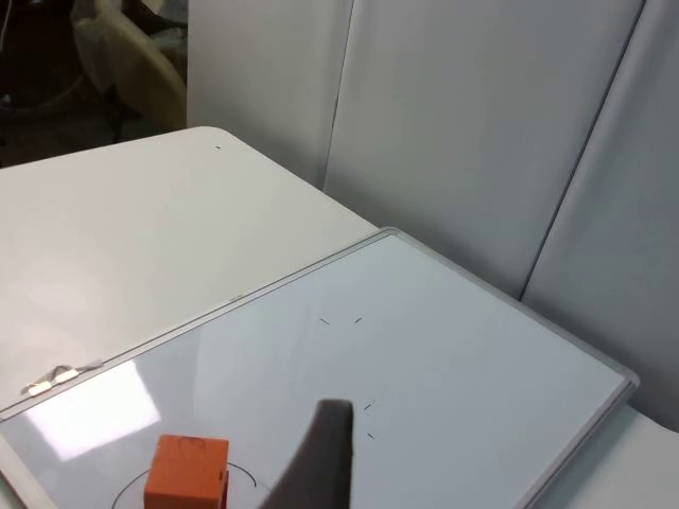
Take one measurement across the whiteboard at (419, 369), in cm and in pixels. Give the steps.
True size ≈ 59.5 cm
Opposite edges: (107, 369), (624, 369)
Size in pixels = 624 − 107 = 517 px
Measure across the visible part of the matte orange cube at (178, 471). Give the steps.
True size ≈ 5.2 cm
Opposite edges: (151, 471), (227, 473)
Size in pixels = √((227 − 151)² + (473 − 471)²) = 76 px
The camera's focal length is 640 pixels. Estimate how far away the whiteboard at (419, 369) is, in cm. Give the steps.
Distance from the camera = focal length × true size / size in pixels = 640 × 59.5 / 517 = 73.7 cm
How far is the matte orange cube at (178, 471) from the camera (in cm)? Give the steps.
Distance from the camera = focal length × true size / size in pixels = 640 × 5.2 / 76 = 43.8 cm
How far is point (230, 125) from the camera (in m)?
1.25
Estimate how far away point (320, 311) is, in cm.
78.4
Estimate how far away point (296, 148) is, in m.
1.13
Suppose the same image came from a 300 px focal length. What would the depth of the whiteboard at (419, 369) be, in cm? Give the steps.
Distance from the camera = focal length × true size / size in pixels = 300 × 59.5 / 517 = 34.5 cm
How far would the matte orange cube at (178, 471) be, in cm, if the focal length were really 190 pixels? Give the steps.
Distance from the camera = focal length × true size / size in pixels = 190 × 5.2 / 76 = 13.0 cm
